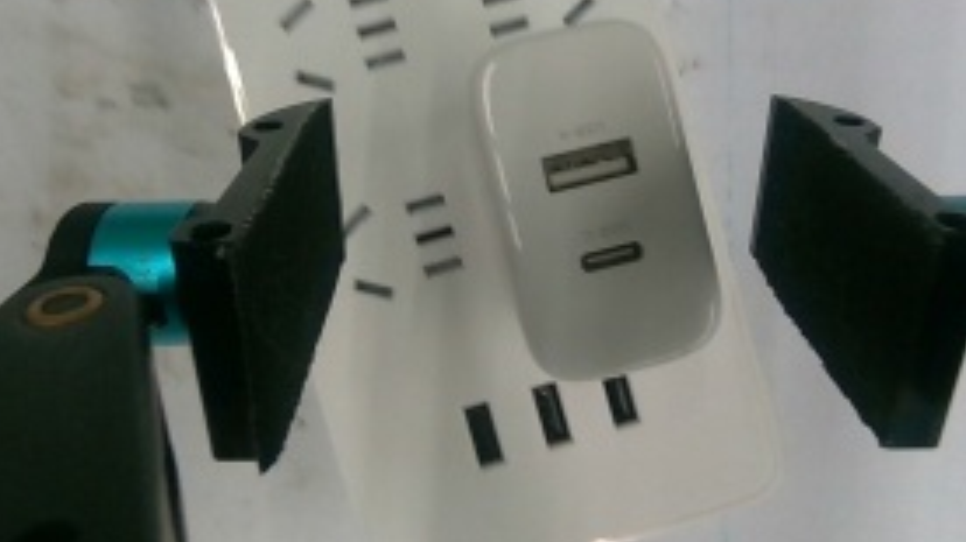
[request] How much is the width of the white rectangular USB charger? Spell it out.
[reply] four centimetres
[request] The white rectangular USB charger, length end to end? Spell it out.
[reply] seven centimetres
[request] How far away does the white rectangular USB charger sit from the point where this was shot? Spell it out.
[reply] fourteen centimetres
